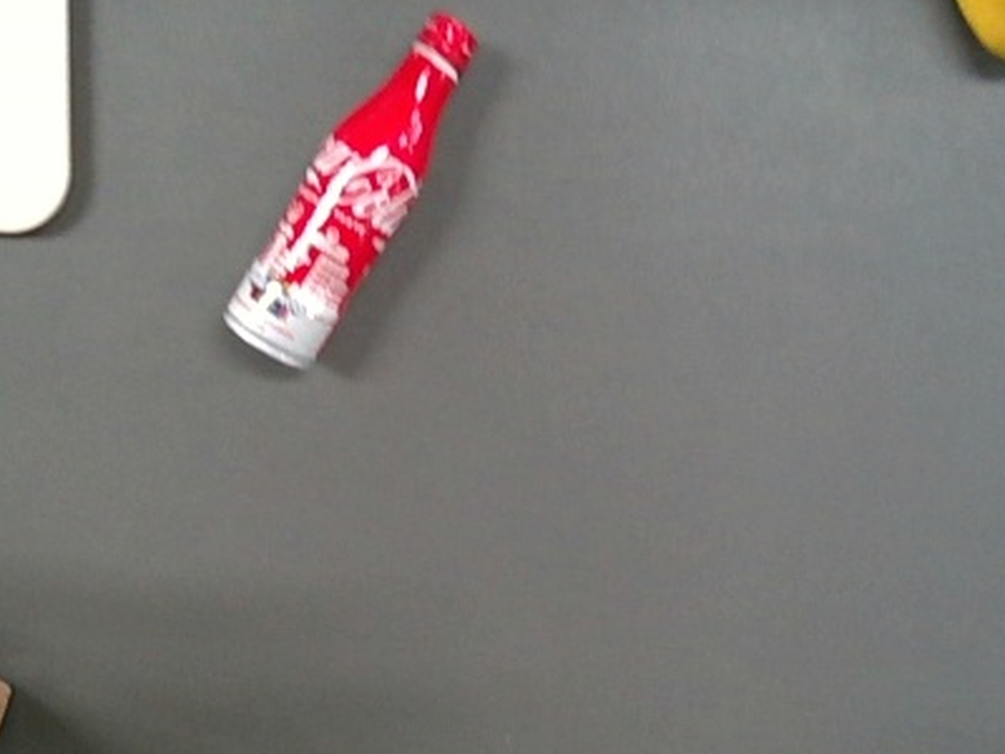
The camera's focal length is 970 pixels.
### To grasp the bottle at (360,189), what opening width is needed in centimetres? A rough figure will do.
5

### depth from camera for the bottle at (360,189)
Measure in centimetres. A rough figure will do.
47

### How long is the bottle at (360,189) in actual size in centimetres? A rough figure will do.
19

